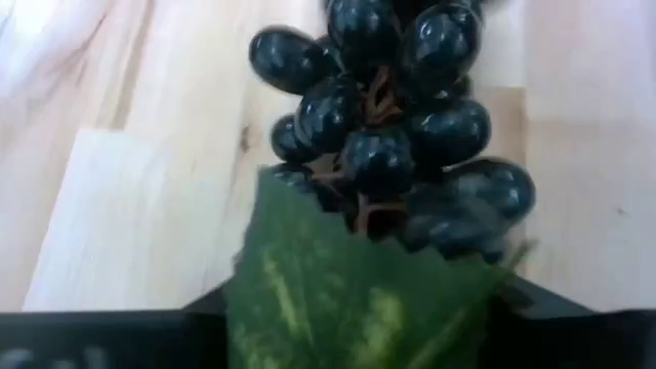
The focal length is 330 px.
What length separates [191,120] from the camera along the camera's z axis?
0.13 m

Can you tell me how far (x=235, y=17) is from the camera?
142 mm

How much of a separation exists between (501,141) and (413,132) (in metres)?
0.05

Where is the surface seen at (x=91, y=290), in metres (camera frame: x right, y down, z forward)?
(-0.089, 0.038, 0.122)

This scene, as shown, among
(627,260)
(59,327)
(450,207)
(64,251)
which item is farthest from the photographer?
(64,251)

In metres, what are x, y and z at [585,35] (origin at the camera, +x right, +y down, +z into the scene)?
(0.095, -0.057, 0.122)

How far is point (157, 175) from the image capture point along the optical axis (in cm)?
12.9

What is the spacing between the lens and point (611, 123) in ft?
0.37

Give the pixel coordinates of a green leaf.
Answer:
[358, 301]

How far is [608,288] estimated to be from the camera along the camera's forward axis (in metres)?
0.10

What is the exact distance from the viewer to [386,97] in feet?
0.32

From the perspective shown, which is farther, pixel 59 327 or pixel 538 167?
pixel 538 167

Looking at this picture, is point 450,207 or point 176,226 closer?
point 450,207

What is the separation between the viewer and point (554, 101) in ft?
0.39

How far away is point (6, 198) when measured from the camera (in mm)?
135

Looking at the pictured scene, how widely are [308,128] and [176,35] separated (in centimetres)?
9.4

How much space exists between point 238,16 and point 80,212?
10.3cm

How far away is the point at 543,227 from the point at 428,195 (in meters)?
0.05
